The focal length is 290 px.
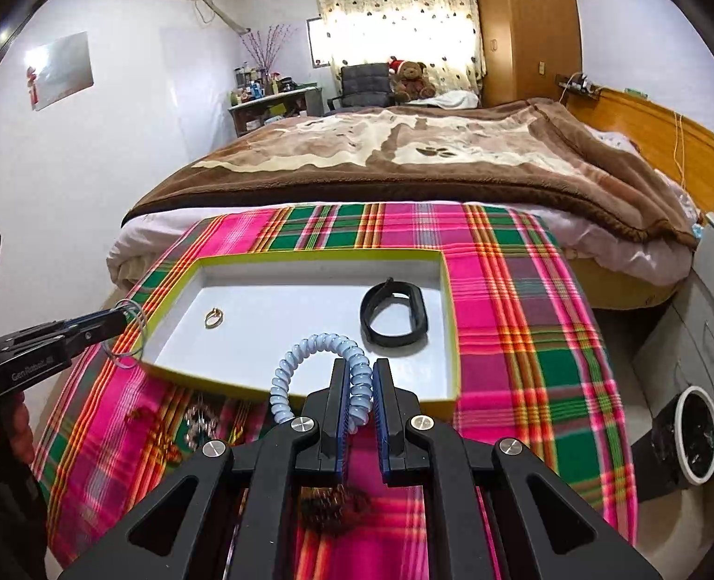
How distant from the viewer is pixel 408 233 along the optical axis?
1.115 ft

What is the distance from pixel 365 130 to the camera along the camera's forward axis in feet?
3.463

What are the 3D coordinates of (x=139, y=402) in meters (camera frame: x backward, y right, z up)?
(-0.195, -0.203, -0.104)

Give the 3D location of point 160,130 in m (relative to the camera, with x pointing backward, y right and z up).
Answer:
(-1.277, -1.230, 1.011)

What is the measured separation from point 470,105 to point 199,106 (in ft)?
6.741

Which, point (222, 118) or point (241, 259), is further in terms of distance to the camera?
point (222, 118)

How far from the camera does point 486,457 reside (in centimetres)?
6.1

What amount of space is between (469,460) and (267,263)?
0.891ft

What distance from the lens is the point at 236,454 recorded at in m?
0.063

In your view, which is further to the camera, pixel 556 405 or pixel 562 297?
pixel 562 297

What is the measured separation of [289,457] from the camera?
6.0cm

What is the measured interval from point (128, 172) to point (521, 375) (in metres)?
1.825

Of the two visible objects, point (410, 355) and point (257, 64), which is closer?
point (410, 355)

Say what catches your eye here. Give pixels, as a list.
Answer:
- small gold ring (214, 317)
- black band (394, 317)
- pale blue spiral hair tie (314, 356)

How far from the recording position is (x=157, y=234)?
573mm

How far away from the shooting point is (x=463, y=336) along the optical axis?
0.220 meters

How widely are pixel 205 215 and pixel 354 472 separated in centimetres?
60.7

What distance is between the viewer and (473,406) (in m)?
0.175
